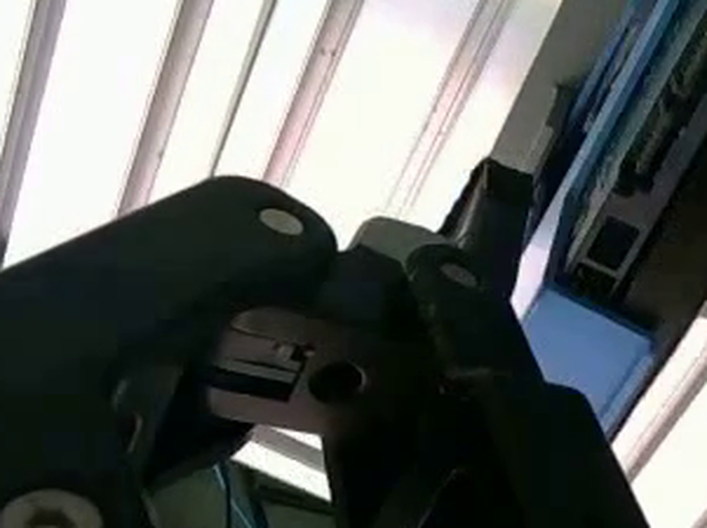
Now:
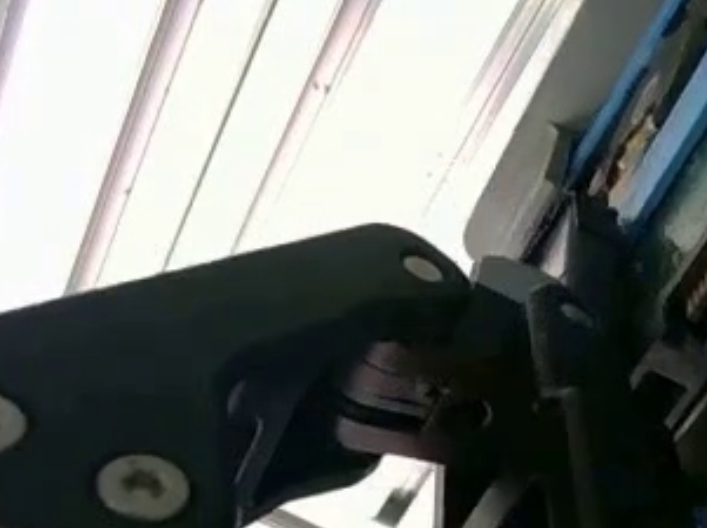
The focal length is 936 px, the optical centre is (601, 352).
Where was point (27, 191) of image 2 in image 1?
[71, 158]
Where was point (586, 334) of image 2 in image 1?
moved
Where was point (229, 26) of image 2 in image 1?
[243, 2]
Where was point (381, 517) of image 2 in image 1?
hidden
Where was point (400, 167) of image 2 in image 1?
[399, 121]
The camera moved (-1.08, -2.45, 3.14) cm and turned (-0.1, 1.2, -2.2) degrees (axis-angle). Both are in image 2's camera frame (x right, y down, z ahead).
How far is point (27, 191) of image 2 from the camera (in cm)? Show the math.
Same point in image 1: (71, 158)
Lens distortion: too large to triangulate
Estimated depth: about 27.3 cm
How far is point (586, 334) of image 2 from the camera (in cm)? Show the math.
Same point in image 1: it moved, so can't triangulate
Estimated depth: about 11.3 cm
